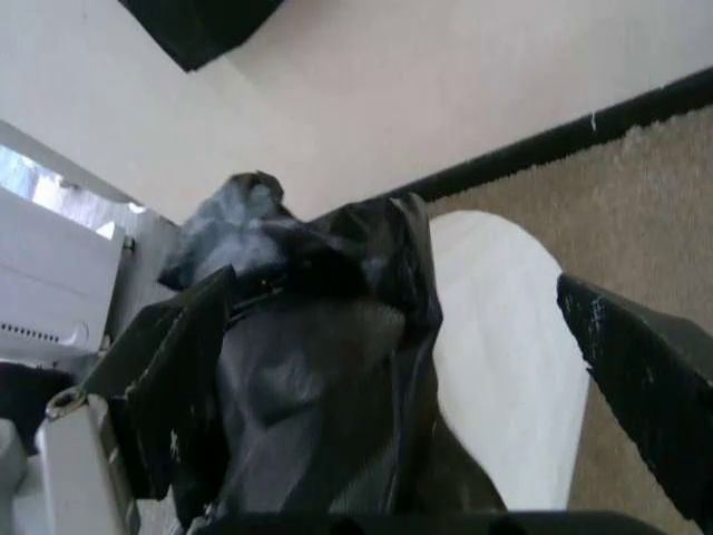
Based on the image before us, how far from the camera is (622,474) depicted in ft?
1.409

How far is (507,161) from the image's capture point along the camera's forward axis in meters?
0.576

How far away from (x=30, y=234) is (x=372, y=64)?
1.101 metres

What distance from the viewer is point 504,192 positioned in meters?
0.598

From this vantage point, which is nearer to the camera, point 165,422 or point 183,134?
point 165,422

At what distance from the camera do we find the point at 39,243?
1.020 meters

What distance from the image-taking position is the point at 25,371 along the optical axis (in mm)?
1140

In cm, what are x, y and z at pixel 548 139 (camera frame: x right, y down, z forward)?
(29.3, -14.7, 53.5)

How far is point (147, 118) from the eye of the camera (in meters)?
0.521

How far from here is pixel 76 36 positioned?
42.0 centimetres

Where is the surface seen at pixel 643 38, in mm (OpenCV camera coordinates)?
(326, -195, 399)

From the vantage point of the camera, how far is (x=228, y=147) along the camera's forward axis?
22.03 inches

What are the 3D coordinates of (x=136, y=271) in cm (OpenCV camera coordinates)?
(-75.6, 0.1, 125.0)

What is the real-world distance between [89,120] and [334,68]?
381 millimetres

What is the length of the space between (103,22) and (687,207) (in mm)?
731

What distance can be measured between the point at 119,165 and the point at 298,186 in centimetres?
30.4

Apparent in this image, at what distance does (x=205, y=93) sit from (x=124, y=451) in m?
0.485

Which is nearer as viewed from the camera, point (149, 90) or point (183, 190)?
point (149, 90)

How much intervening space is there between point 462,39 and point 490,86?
0.077 m

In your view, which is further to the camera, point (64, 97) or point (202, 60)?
point (64, 97)

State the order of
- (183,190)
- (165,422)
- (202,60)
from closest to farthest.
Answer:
(165,422) → (202,60) → (183,190)

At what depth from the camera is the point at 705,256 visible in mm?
437

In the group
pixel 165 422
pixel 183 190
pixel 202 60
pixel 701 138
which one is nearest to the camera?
pixel 165 422
